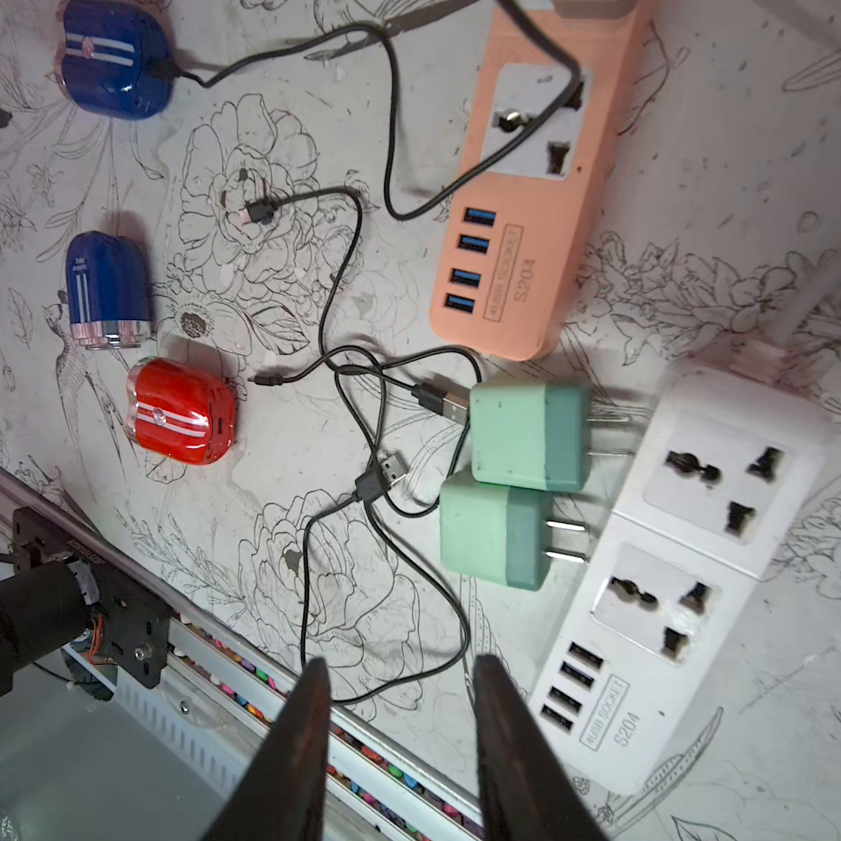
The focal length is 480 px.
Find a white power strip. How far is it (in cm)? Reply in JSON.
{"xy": [734, 447], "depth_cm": 15.6}
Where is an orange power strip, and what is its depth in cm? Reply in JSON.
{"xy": [522, 216], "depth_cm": 17.6}
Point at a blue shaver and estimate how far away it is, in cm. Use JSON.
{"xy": [104, 262], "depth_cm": 29.8}
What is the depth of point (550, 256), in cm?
17.4
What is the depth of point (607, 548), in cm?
17.9
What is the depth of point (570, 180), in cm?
16.7
